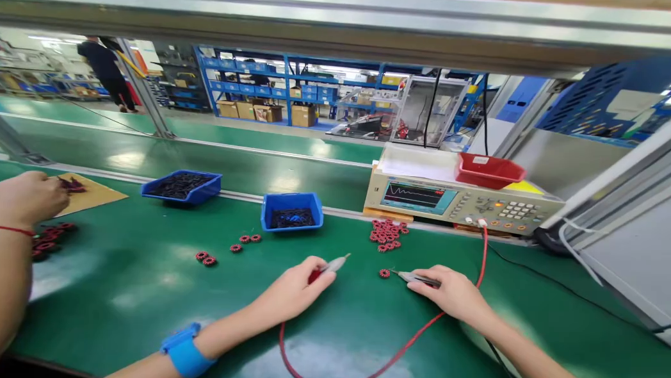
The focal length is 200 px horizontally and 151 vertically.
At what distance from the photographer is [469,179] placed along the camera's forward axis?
43.2 cm

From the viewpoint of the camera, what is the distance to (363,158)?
4.863 feet

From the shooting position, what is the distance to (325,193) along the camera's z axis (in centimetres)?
172.0

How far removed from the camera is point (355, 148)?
4.535 feet

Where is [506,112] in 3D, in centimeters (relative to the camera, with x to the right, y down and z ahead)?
(75.0, -44.4, 86.5)

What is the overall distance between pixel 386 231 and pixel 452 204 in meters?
0.18

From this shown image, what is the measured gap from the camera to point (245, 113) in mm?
4904

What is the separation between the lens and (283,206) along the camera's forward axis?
0.51 metres

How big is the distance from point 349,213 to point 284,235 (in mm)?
173

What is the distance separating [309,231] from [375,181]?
0.701ft

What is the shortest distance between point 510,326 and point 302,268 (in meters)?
0.27

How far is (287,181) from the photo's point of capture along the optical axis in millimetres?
1973

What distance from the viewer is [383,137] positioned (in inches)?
64.13

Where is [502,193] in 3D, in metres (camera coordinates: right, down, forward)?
(0.355, 0.013, 0.407)

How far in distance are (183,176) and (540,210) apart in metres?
0.86

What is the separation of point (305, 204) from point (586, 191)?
0.61 meters

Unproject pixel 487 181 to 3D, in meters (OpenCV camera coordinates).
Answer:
(0.332, -0.022, 0.422)

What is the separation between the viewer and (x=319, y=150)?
540.3 centimetres
